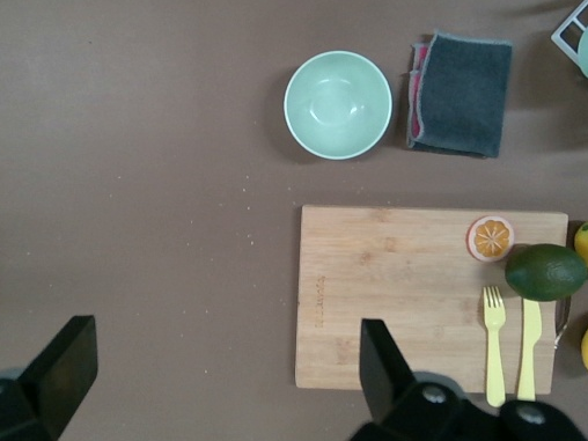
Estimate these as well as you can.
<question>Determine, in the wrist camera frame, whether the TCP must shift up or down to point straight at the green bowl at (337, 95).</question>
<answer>up</answer>
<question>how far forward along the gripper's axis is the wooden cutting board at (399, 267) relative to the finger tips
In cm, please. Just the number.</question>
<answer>38</answer>
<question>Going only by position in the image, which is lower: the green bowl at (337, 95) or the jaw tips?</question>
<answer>the jaw tips</answer>
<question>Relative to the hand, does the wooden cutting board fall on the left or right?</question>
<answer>right</answer>
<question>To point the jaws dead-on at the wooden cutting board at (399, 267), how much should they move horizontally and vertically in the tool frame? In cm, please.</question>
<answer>19 to the right / 11 down</answer>
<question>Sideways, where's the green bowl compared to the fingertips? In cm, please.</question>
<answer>10 to the right</answer>
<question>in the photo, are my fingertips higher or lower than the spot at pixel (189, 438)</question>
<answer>higher</answer>
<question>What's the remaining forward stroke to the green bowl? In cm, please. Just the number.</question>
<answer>38</answer>
